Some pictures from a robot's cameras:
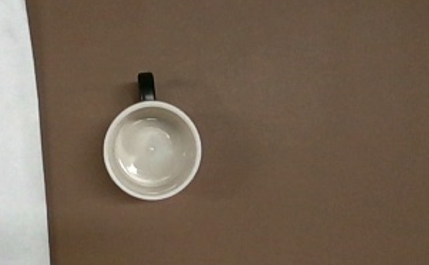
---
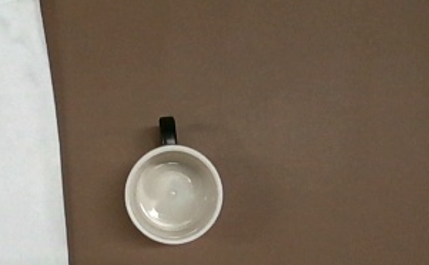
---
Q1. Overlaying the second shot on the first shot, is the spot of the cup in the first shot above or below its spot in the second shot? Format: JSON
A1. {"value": "above"}

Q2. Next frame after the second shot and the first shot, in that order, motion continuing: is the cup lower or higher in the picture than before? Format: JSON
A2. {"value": "higher"}

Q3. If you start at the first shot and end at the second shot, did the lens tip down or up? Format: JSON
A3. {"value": "up"}

